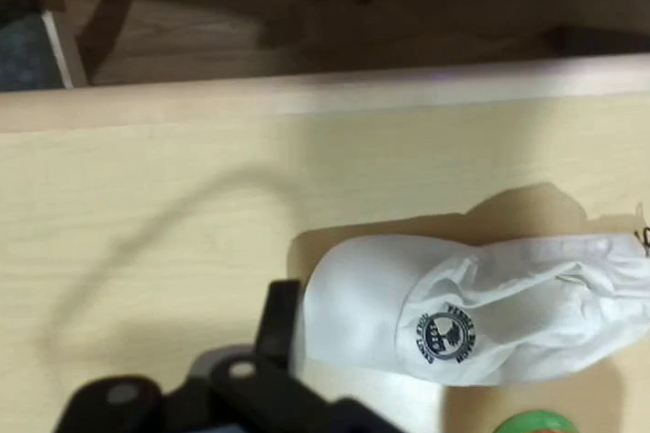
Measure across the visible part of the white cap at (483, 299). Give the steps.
Physical size ≈ 11.0 cm
Opposite edges: (483, 245), (484, 383)
Size in the image = sqrt((484 - 483)^2 + (383 - 245)^2) = 138 px
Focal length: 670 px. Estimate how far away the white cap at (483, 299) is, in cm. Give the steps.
Depth = focal length * physical size / size in the image = 670 * 11.0 / 138 = 53.4 cm
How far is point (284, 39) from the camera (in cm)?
112.2
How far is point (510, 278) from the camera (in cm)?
50.6
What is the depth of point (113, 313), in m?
0.552
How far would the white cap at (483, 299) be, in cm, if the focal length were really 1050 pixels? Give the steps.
Depth = focal length * physical size / size in the image = 1050 * 11.0 / 138 = 83.7 cm
